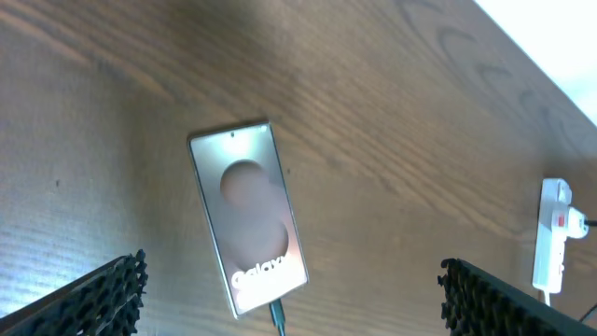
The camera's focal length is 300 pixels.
> Does the phone lie closer than 9 centimetres to the tips of the claw? Yes or no?
No
